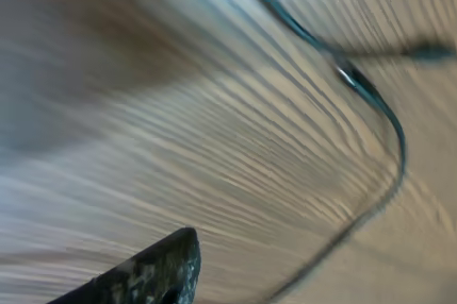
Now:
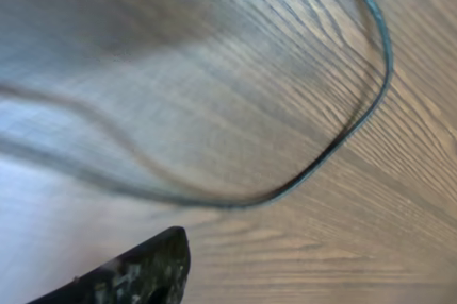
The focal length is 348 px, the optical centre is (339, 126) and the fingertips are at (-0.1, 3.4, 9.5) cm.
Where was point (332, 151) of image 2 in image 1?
[339, 243]
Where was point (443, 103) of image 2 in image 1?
[432, 183]
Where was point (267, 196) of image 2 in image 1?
[276, 292]
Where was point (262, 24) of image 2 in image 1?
[297, 150]
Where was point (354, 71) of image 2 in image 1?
[368, 174]
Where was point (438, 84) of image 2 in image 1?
[430, 168]
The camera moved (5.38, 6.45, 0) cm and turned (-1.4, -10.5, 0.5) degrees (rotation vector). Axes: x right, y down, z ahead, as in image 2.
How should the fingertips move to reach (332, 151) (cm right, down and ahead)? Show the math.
Match in image 1: (339, 243)
Lens distortion: small
Without the rotation = (339, 243) rotated by (1.4, 10.5, -0.5) degrees = (404, 235)
Parallax in y = 235 - 151 = 84 px
Pixels from centre = 235 - 126 = 109 px
Depth = (focal length * move down - pixels from centre * move ahead) / parallax = (348 * 6.45 - 109 * 0) / 84 = (2244.6 - 0) / 84 = 2244.6 / 84 = 26.7 cm
Right of the camera = (x - centre x) * depth / focal length = (332 - 339) * 26.7 / 348 = -0.5 cm
Down from the camera = (y - centre y) * depth / focal length = (151 - 126) * 26.7 / 348 = 1.9 cm
Offset = (right, down, depth) - fingertips = (-0.5, 1.9, 26.7) - (-0.1, 3.4, 9.5) = (-0.4, -1.5, 17.2) cm
Between the fingers? no
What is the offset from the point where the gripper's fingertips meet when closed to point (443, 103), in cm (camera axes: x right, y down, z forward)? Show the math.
Match in image 1: (432, 183)
Lens distortion: small
Without the rotation = (432, 183) rotated by (1.4, 10.5, -0.5) degrees = (505, 177)
Parallax in y = 177 - 103 = 74 px
Pixels from centre = 177 - 126 = 51 px
Depth = (focal length * move down - pixels from centre * move ahead) / parallax = (348 * 6.45 - 51 * 0) / 74 = (2244.6 - 0) / 74 = 2244.6 / 74 = 30.3 cm
Right of the camera = (x - centre x) * depth / focal length = (443 - 339) * 30.3 / 348 = 9.1 cm
Down from the camera = (y - centre y) * depth / focal length = (103 - 126) * 30.3 / 348 = -2.0 cm
Offset = (right, down, depth) - fingertips = (9.1, -2.0, 30.3) - (-0.1, 3.4, 9.5) = (9.2, -5.4, 20.8) cm
Between the fingers? no
